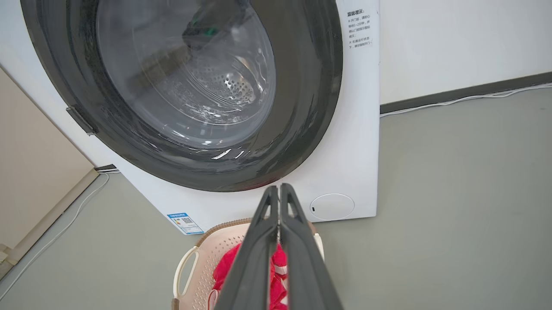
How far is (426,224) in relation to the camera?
482 mm

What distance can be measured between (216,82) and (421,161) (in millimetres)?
600

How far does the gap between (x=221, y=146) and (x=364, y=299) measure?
41.7 centimetres

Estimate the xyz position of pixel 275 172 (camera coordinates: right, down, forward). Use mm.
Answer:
(-1, 36, 411)

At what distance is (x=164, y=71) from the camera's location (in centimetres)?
37.4

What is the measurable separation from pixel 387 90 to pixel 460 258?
1.809 feet

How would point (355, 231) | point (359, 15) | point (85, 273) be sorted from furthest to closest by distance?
point (85, 273)
point (355, 231)
point (359, 15)

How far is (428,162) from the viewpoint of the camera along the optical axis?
1.971 ft

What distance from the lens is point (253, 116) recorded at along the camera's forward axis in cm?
38.7

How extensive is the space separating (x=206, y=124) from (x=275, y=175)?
6.81 inches

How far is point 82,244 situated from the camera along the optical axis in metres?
0.790

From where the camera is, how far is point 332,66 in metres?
0.278

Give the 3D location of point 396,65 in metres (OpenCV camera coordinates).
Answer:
(0.400, -0.293, 0.688)

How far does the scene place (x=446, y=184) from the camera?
1.757 feet

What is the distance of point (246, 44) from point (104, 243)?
2.920ft

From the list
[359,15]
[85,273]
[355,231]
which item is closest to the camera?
[359,15]

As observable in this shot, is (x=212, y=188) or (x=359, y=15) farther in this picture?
(x=212, y=188)

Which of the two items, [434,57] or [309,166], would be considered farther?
[434,57]

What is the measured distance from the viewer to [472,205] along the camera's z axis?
479mm

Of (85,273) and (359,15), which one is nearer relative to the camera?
(359,15)

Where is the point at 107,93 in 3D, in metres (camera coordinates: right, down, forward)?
(-0.302, -0.110, 0.370)

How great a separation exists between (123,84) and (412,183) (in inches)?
27.76

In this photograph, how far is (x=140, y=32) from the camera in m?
0.328
